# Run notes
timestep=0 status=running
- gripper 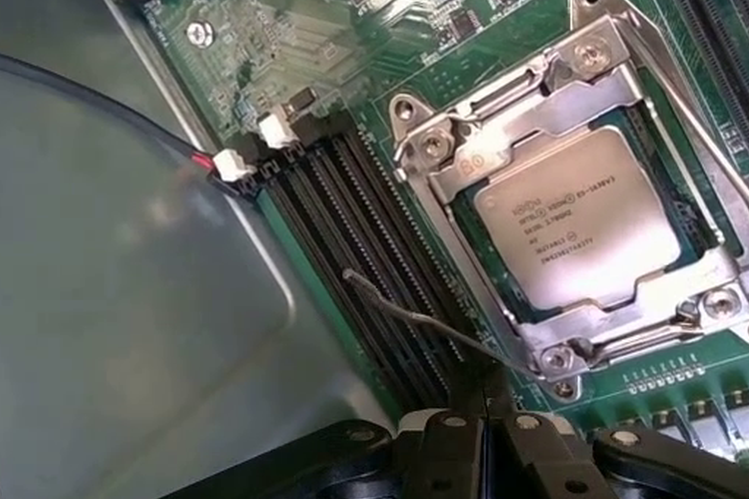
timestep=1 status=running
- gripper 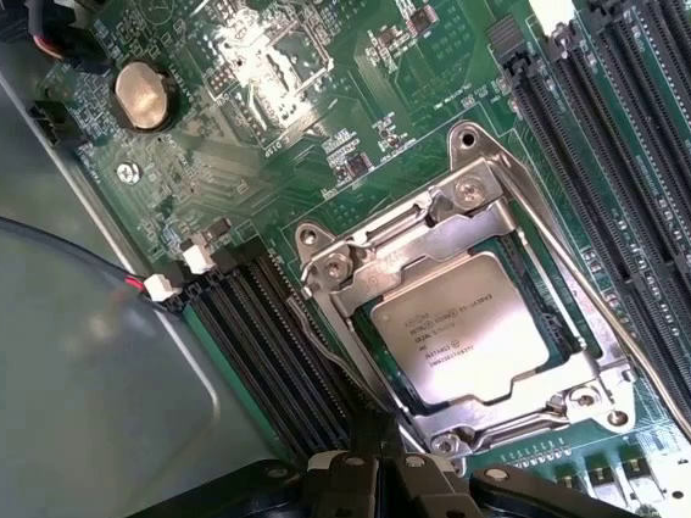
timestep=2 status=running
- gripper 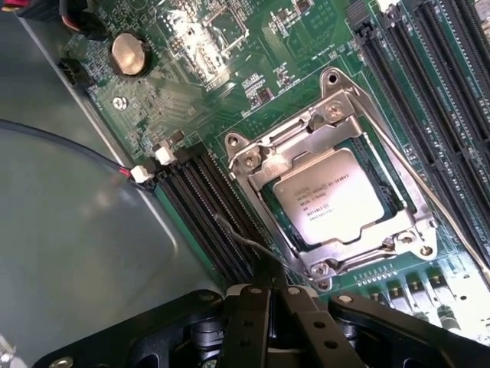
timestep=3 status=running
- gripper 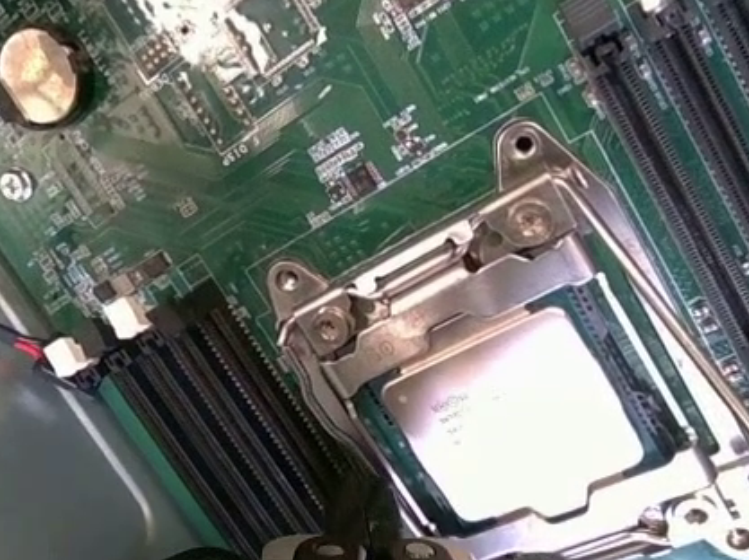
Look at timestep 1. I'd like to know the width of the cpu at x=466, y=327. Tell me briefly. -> The cpu at x=466, y=327: about 4.3 centimeters.
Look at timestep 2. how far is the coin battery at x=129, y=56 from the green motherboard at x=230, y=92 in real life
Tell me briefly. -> About 5.6 centimeters apart.
